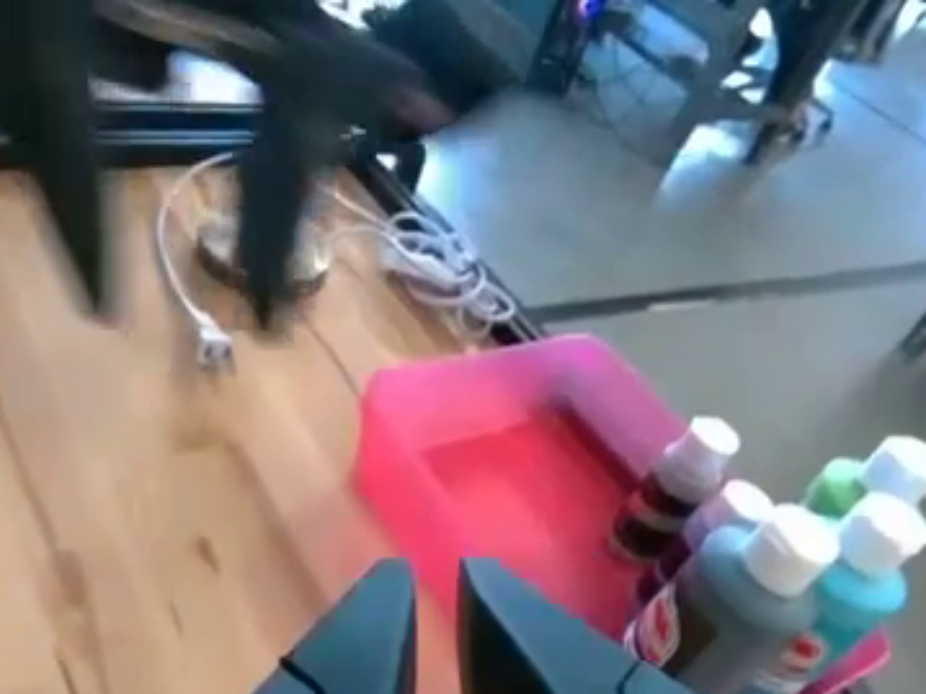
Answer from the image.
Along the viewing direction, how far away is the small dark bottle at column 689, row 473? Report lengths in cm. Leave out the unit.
45.1
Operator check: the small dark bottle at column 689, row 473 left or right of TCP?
right
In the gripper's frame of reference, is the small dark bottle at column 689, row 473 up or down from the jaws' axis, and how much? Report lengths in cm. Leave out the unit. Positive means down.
11.2
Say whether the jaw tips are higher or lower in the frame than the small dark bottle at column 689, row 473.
lower
